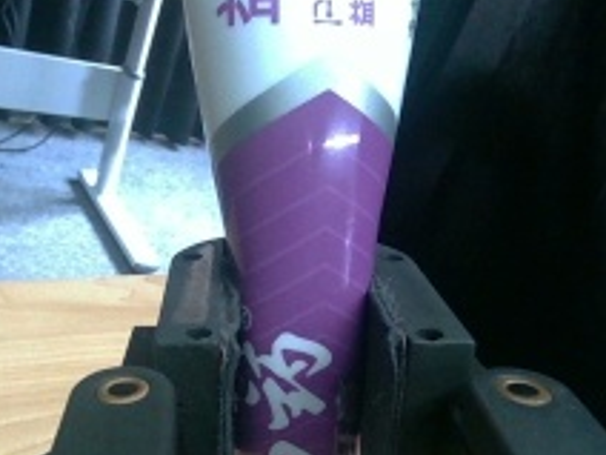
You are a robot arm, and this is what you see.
1. Need the closer of the spot at pixel <321, 224> and the spot at pixel <464, 95> to the camera. Reply in plain English.
In the depth comparison of the spot at pixel <321, 224> and the spot at pixel <464, 95>, the closer one is the spot at pixel <321, 224>.
2. The spot at pixel <604, 330> is it farther from camera than the tube near <295, 304>?
yes
3. Work out which of the spot at pixel <192, 236> and the spot at pixel <315, 399> is closer to the camera. Reply in plain English.
Of the spot at pixel <192, 236> and the spot at pixel <315, 399>, nearest the camera position is the spot at pixel <315, 399>.
4. What's the distance from my viewpoint to the spot at pixel <438, 453> (inches)? Round it. Reply in plain English.
The distance from the camera to the spot at pixel <438, 453> is 3 inches.
5. how far the tube near <295, 304> from the spot at pixel <438, 453>
Use inches. Round it. Reply in plain English.
In the real scene, the tube near <295, 304> and the spot at pixel <438, 453> are separated by 1 inch, point to point.
6. Estimate the distance from the camera to the spot at pixel <310, 101>. Use inches. Round it. Reply in plain English.
The depth of the spot at pixel <310, 101> is 3 inches.
7. dist the spot at pixel <315, 399> to the spot at pixel <192, 236> (inches)? Round it. Reply in plain English.
As the crow flies, the spot at pixel <315, 399> to the spot at pixel <192, 236> is 68 inches.
